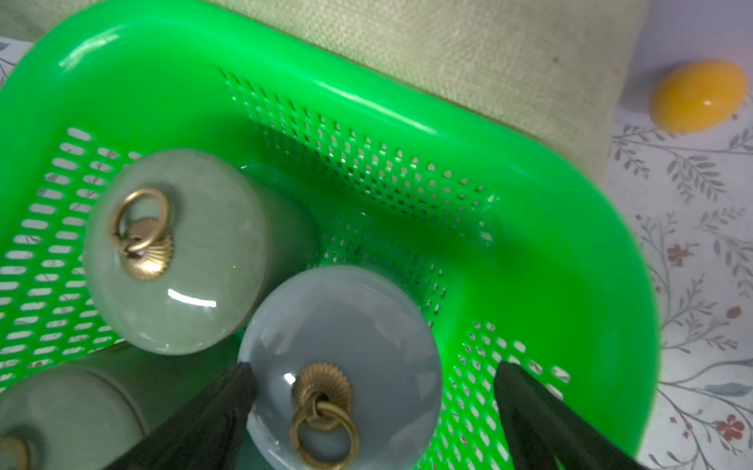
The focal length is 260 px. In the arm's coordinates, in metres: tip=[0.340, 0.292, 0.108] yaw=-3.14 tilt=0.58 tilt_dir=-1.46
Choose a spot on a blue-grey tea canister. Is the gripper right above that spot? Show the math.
Blue-grey tea canister: at (345, 326)
Going straight down, the gripper lands at: (374, 380)
Error right in the image ~ -0.011 m
Error up in the image ~ 0.018 m
Image right, in the arm's axes = (cos(yaw), sin(yaw)) = (cos(-3.14), sin(-3.14)) = (-1.000, -0.002)
Image up, in the arm's axes = (-sin(yaw), cos(yaw)) = (0.002, -1.000)
Move = error right * image right + error up * image up = -0.011 * (-1.000, -0.002) + 0.018 * (0.002, -1.000) = (0.011, -0.018) m
Target = tip + move = (0.340, 0.292) + (0.011, -0.018) = (0.351, 0.274) m
Length of the move = sqrt(0.011**2 + (-0.018)**2) = 0.021 m
Lined up (within 0.02 m)? 0.021 >= 0.02, so no
